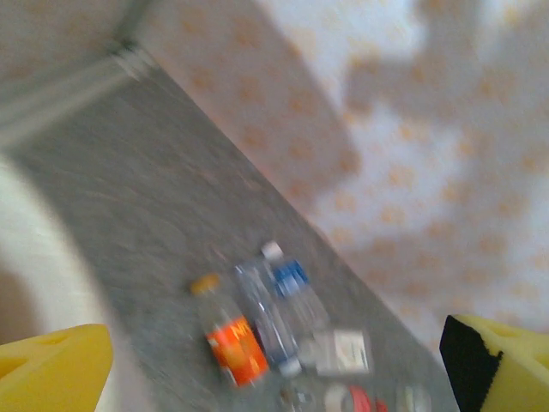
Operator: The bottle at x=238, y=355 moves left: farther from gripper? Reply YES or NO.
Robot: YES
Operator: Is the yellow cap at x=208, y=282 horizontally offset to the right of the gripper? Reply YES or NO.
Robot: NO
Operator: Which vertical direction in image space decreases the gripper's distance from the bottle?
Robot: down
